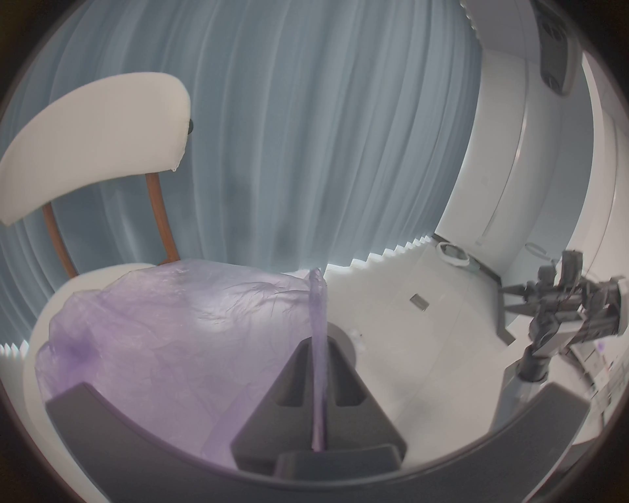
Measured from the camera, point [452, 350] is 67.0 cm away.
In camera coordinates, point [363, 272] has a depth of 111.8 cm.
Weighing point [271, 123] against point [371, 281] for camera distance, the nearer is point [271, 123].
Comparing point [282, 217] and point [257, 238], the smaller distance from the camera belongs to point [257, 238].
